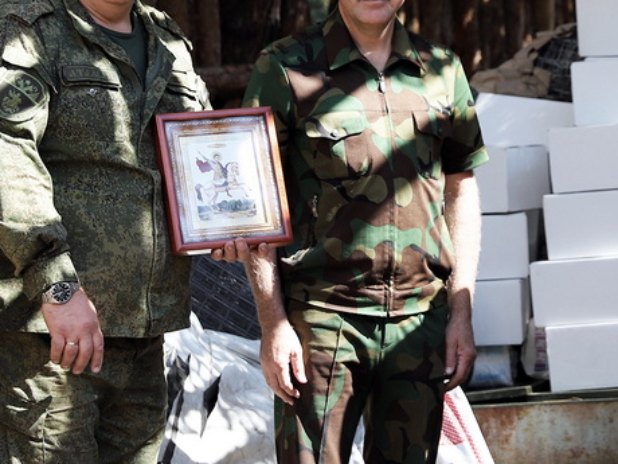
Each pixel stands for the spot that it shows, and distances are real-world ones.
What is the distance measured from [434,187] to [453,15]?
5.23 metres

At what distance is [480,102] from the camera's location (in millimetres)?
6830

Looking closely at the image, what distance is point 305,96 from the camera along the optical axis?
15.9 feet

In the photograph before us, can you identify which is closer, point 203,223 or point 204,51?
point 203,223

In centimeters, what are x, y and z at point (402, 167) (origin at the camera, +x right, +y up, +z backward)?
(29, 20, -485)

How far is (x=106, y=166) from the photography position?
14.6 feet

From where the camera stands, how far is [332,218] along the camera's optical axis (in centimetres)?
481

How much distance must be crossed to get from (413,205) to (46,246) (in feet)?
3.95

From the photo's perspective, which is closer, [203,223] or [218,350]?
[203,223]

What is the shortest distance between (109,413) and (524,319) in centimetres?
253

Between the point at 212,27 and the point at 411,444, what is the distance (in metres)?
3.64

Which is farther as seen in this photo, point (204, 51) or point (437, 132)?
point (204, 51)

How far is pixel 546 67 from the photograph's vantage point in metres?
7.55

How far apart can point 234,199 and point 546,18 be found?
564 cm

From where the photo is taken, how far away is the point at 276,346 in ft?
15.5

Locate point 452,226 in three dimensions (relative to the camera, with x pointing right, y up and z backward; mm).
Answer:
(465, 17, -5084)

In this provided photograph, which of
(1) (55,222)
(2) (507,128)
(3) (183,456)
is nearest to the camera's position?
(1) (55,222)

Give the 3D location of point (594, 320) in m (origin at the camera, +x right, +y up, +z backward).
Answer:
(1.16, -0.36, -6.32)

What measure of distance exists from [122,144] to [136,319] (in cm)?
49

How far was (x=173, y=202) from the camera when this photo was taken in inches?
177

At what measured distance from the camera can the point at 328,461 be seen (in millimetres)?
4803

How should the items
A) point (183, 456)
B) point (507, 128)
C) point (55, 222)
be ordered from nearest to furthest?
1. point (55, 222)
2. point (183, 456)
3. point (507, 128)

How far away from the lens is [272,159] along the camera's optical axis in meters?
4.65
